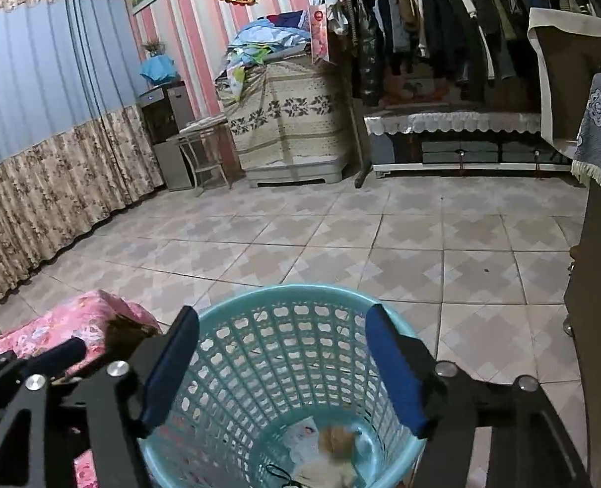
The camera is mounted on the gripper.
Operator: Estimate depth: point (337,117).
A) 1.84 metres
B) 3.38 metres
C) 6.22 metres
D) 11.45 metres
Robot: A)
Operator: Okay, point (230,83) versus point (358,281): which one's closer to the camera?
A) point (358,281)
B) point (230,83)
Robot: A)
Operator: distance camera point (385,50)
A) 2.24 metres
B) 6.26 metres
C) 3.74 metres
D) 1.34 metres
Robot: D)
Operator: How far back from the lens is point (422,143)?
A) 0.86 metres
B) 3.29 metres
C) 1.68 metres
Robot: C)
